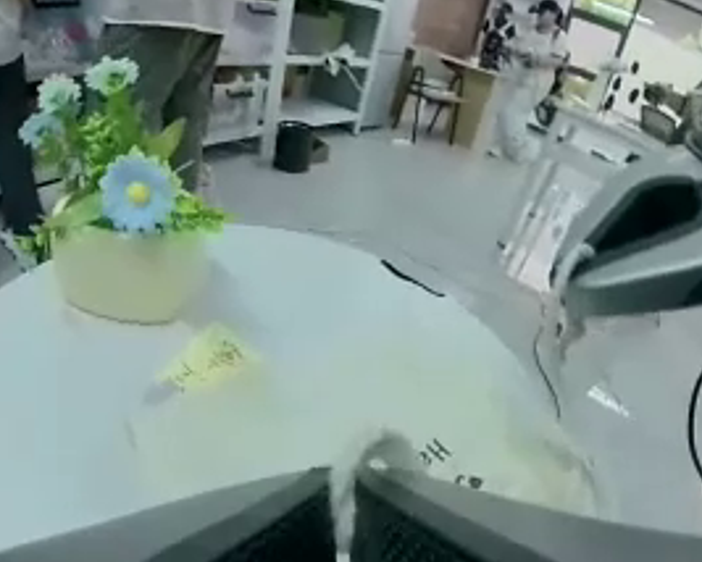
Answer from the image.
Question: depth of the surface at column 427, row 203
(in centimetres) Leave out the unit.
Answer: 227.1

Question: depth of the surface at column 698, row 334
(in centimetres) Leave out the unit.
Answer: 176.9

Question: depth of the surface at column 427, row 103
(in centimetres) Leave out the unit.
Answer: 346.0

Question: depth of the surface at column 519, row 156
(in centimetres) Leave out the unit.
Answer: 322.5

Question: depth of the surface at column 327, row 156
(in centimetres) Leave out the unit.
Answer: 239.9

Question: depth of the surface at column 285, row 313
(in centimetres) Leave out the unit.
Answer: 31.5

